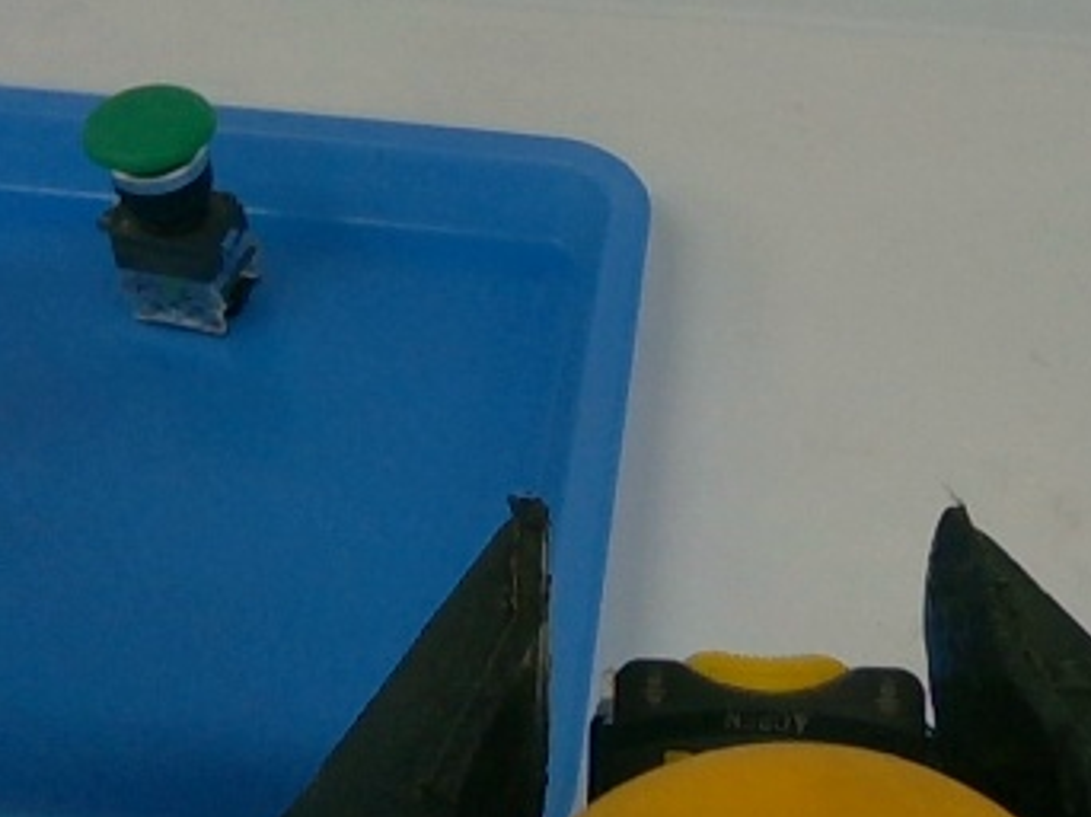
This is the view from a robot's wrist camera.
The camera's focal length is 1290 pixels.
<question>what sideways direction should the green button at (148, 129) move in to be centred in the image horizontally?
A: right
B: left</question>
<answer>A</answer>
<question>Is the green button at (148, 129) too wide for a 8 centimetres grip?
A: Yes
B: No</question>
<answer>B</answer>
